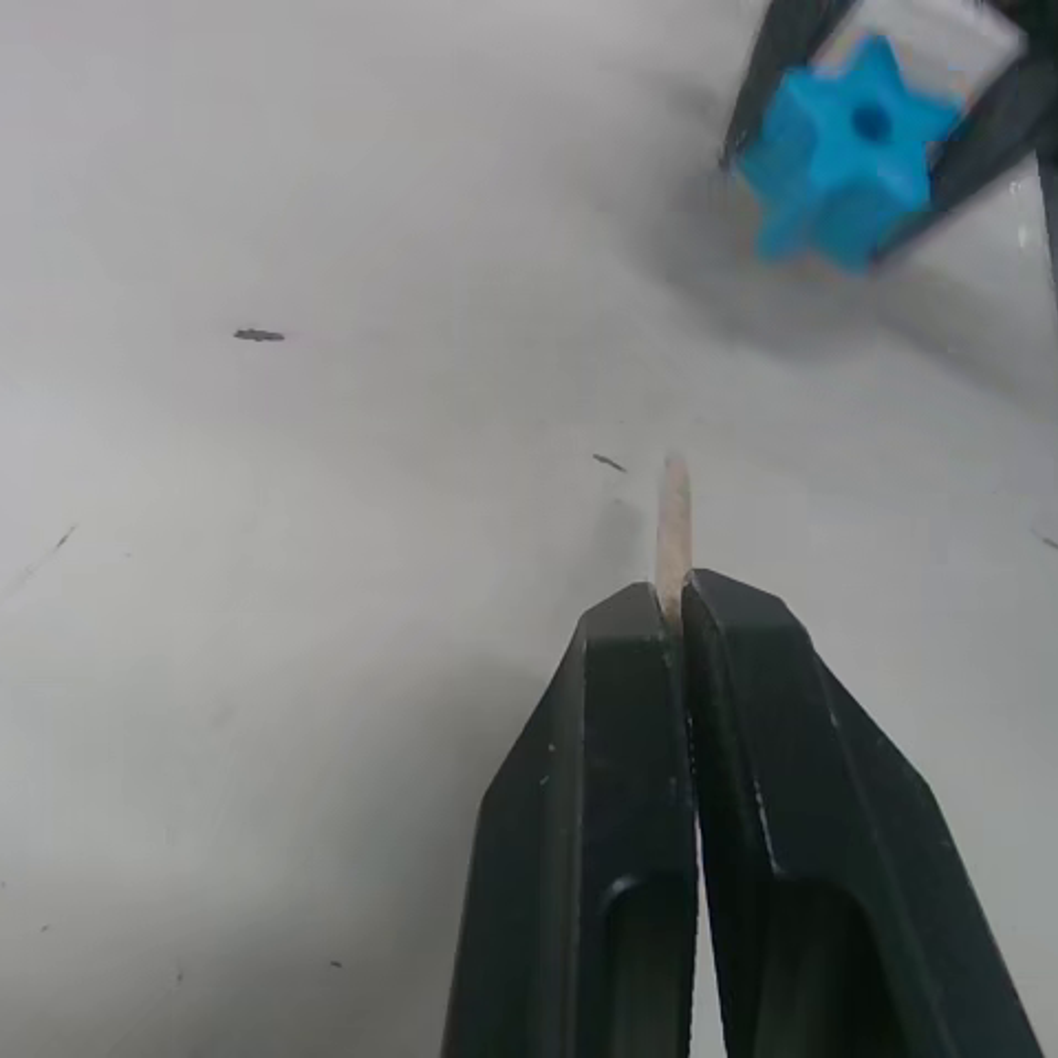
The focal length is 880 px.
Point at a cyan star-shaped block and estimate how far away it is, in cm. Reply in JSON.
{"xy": [838, 155], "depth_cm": 14.7}
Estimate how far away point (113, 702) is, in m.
0.107
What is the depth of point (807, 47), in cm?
15.8
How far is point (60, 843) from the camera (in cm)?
9.7
